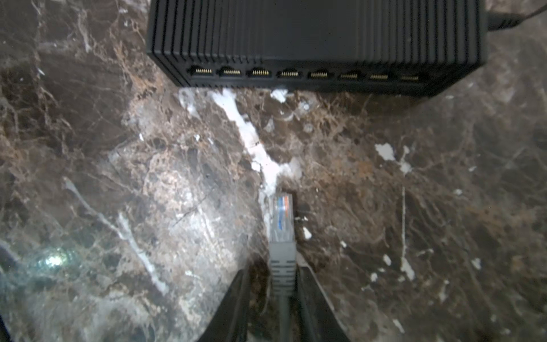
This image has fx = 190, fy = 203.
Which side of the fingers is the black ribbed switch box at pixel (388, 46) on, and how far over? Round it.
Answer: Right by 2 inches
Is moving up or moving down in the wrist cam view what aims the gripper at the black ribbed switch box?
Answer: Up
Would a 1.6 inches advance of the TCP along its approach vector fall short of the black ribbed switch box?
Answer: No
